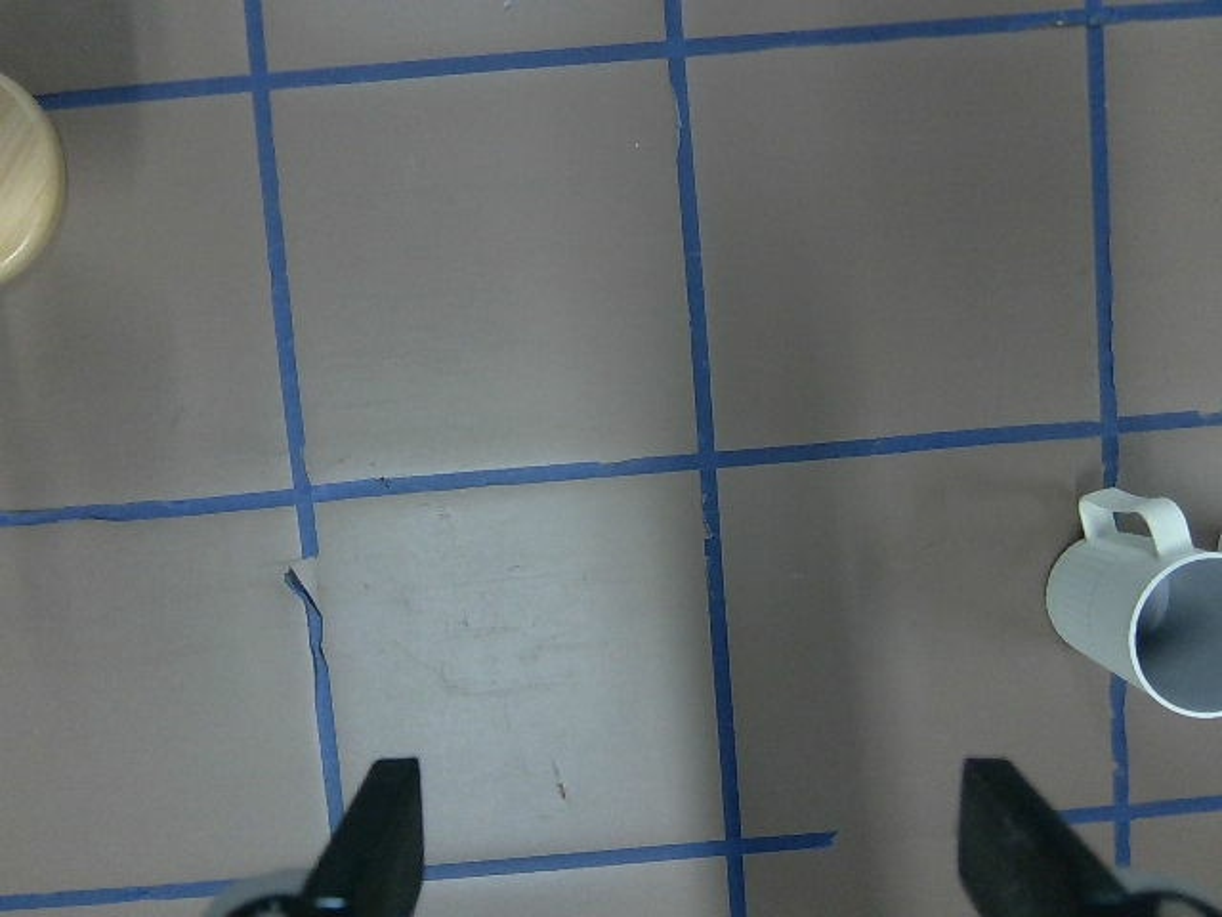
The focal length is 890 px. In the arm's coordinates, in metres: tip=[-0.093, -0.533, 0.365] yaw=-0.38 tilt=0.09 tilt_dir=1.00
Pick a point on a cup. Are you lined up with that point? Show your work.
Cup: pixel (1135, 600)
Where the gripper would land: (632, 542)
Gap right in the image ≈ 0.251 m
Gap up in the image ≈ -0.025 m
Image right, in the arm's axes = (cos(yaw), sin(yaw)) = (cos(-0.38), sin(-0.38)) = (0.929, -0.371)
Image up, in the arm's axes = (-sin(yaw), cos(yaw)) = (0.371, 0.929)
Move = gap right × image right + gap up × image up = 0.251 × (0.929, -0.371) + (-0.025) × (0.371, 0.929) = (0.224, -0.116) m
Goal = tip + move = (-0.093, -0.533) + (0.224, -0.116) = (0.131, -0.649) m
Distance to move = √(0.224² + (-0.116)²) = 0.252 m
Lined up (within 0.02 m)? 0.252 ≥ 0.02, so no
